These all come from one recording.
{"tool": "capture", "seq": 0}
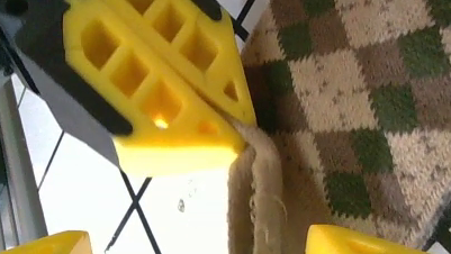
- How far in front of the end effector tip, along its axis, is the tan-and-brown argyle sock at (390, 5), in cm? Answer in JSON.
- {"answer_cm": 4.5}
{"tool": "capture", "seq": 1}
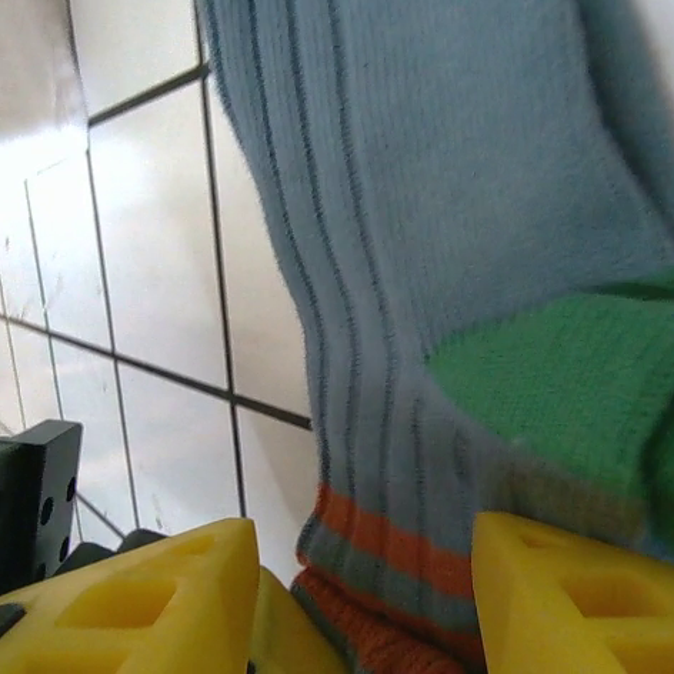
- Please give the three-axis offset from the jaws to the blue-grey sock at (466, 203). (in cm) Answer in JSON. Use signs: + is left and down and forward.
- {"left_cm": -1.9, "down_cm": -4.8, "forward_cm": 3.6}
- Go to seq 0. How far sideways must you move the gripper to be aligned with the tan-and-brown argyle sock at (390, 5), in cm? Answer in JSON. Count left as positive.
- {"left_cm": -5.1}
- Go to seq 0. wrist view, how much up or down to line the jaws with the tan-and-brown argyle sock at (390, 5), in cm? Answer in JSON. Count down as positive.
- {"down_cm": -4.0}
